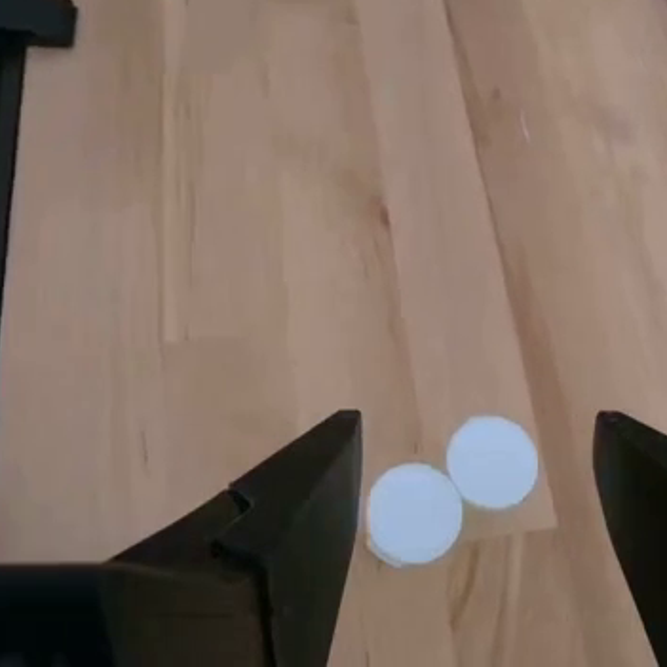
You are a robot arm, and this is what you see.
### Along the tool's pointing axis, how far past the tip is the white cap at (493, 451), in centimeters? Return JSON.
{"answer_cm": 5.7}

